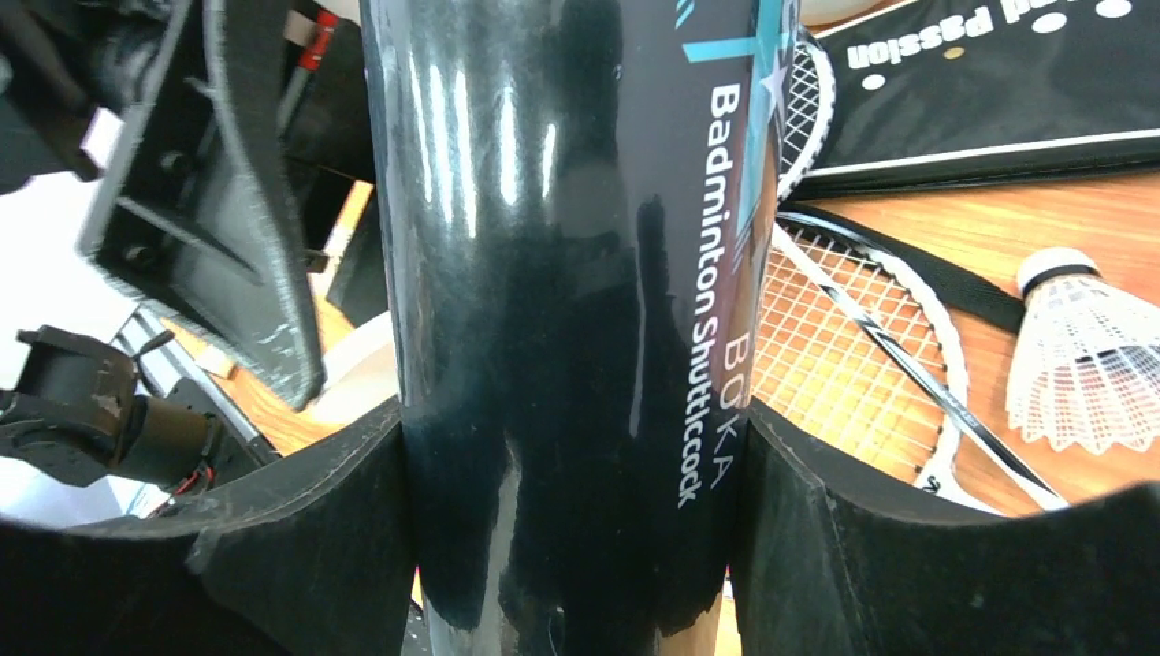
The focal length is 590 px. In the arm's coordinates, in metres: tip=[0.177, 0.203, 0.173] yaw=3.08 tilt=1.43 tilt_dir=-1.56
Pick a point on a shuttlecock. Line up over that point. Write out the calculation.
Shuttlecock: pixel (1064, 361)
Going straight down, the gripper lands at: (727, 524)
Gap right in the picture ~ 0.134 m
Gap up in the picture ~ 0.027 m
Picture right, in the arm's axes = (cos(yaw), sin(yaw)) = (cos(3.08), sin(3.08)) = (-0.998, 0.062)
Picture up, in the arm's axes = (-sin(yaw), cos(yaw)) = (-0.062, -0.998)
Move = gap right * picture right + gap up * picture up = 0.134 * (-0.998, 0.062) + 0.027 * (-0.062, -0.998) = (-0.135, -0.019) m
New position = tip + move = (0.177, 0.203) + (-0.135, -0.019) = (0.042, 0.184) m
Length of the move = sqrt((-0.135)**2 + (-0.019)**2) = 0.136 m
Lined up already (within 0.02 m)? 0.136 >= 0.02, so no
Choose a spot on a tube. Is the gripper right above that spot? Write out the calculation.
Tube: pixel (577, 153)
Going straight down, the gripper lands at: (727, 524)
Gap right in the picture ~ 0.046 m (as if seen from straight overhead; perspective puts the point's pixel left of the landing spot)
Gap up in the picture ~ -0.007 m (as if seen from straight overhead; perspective puts the point's pixel above the landing spot)
Picture right, in the arm's axes = (cos(yaw), sin(yaw)) = (cos(3.08), sin(3.08)) = (-0.998, 0.062)
Picture up, in the arm's axes = (-sin(yaw), cos(yaw)) = (-0.062, -0.998)
Move = gap right * picture right + gap up * picture up = 0.046 * (-0.998, 0.062) + (-0.007) * (-0.062, -0.998) = (-0.045, 0.010) m
New position = tip + move = (0.177, 0.203) + (-0.045, 0.010) = (0.132, 0.213) m
Length of the move = sqrt((-0.045)**2 + 0.010**2) = 0.046 m
Lined up (within 0.02 m)? 0.046 >= 0.02, so no
